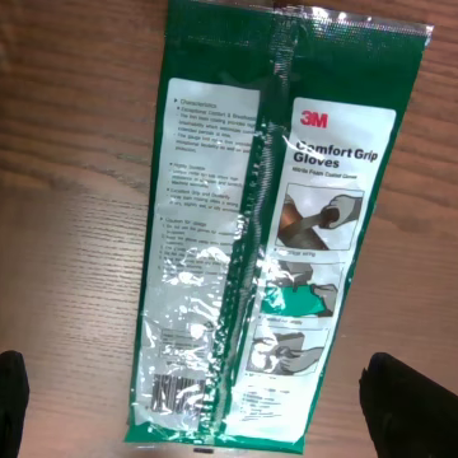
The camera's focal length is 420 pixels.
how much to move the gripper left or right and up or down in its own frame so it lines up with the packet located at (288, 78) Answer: 5.4 centimeters to the right, 4.7 centimeters up.
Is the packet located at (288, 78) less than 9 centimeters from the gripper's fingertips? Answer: No.
